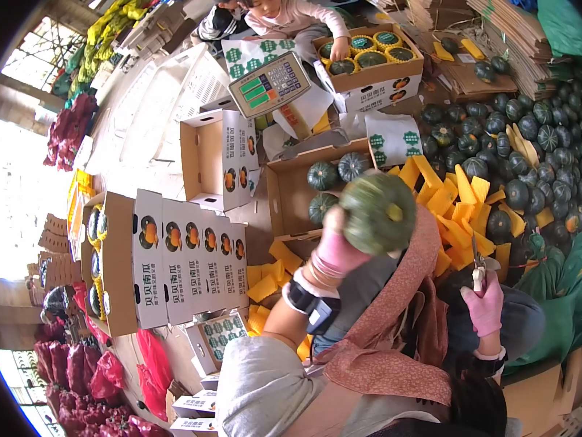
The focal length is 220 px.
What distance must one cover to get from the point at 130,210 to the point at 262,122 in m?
0.654

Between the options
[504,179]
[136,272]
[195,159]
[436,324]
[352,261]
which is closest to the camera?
[352,261]

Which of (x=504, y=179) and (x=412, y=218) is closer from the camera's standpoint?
(x=412, y=218)

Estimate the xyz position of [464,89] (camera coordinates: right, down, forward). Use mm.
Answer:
(630, -485, 530)

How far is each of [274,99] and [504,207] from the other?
847 mm

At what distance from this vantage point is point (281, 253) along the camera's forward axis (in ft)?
2.710

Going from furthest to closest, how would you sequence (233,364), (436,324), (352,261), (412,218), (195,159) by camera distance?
(195,159)
(436,324)
(352,261)
(412,218)
(233,364)

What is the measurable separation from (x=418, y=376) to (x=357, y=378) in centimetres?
8.2

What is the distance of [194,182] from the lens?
0.898m

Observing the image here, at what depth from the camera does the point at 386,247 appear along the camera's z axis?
0.236 meters

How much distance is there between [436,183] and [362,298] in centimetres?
45.6

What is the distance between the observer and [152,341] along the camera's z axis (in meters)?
0.973

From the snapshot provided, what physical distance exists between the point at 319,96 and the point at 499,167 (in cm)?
79.6

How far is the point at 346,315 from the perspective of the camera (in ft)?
1.290

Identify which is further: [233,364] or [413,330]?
[413,330]

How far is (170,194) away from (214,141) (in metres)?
0.533

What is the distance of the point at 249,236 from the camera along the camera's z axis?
3.016ft

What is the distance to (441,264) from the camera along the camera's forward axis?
500 millimetres

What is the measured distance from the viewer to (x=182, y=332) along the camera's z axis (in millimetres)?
972

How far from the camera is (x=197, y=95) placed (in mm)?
857

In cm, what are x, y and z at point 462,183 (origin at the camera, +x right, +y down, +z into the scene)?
(53.3, -11.3, 53.8)

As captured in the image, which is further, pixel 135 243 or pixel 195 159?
pixel 195 159

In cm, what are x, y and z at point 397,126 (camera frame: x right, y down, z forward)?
(38.0, -33.7, 68.9)
